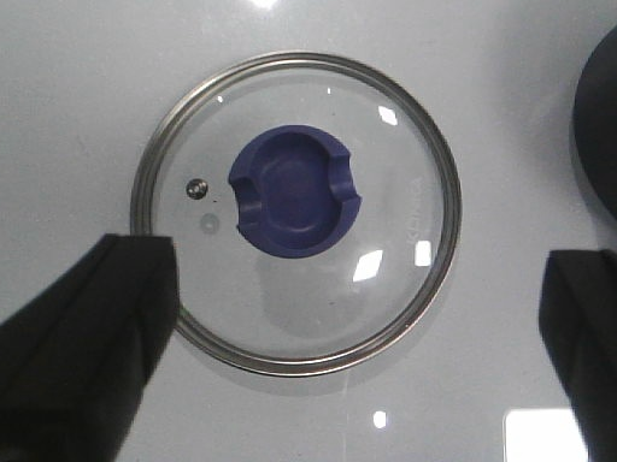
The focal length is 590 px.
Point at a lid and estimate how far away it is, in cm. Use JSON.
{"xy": [298, 178], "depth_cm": 27.8}
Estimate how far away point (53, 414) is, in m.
0.07
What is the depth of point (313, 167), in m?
0.28
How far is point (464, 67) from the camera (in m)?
0.35
